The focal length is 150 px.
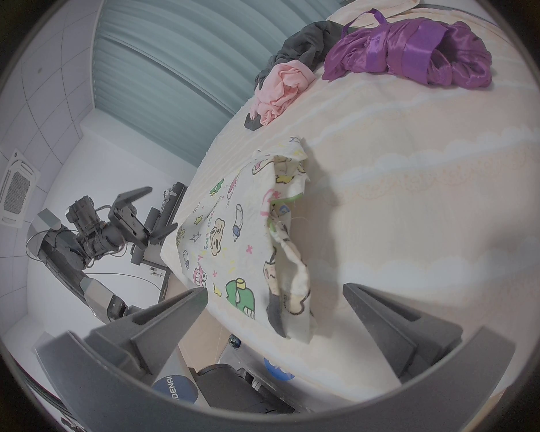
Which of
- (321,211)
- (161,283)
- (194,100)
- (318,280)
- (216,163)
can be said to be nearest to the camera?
(318,280)

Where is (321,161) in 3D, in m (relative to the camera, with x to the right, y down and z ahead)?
(0.056, -0.060, 0.151)

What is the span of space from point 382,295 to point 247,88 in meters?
1.86

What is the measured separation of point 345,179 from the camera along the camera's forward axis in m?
0.12

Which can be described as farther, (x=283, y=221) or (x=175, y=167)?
(x=175, y=167)

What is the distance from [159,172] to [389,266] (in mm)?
3144

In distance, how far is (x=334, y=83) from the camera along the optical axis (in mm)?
200

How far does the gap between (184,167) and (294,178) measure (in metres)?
3.10

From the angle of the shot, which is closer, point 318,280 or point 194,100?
point 318,280

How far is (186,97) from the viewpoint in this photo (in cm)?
138.5

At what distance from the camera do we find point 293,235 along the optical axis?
139 mm

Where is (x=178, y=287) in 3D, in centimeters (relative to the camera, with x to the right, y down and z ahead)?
(-157.4, 124.1, 218.5)

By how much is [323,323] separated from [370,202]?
91 millimetres

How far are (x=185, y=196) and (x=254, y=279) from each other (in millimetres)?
1244

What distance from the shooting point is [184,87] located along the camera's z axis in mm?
1262

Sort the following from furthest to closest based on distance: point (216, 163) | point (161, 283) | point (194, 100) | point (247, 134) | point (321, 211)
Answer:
point (161, 283), point (194, 100), point (216, 163), point (247, 134), point (321, 211)

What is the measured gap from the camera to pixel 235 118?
3.352ft

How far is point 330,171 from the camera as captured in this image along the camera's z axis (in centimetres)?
13.6

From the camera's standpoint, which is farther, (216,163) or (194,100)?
(194,100)

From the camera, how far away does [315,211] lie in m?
0.13

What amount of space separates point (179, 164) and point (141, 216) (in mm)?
1225

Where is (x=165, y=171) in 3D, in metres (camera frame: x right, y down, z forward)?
(-1.907, -0.816, 2.324)

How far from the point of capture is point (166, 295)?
2.29 m
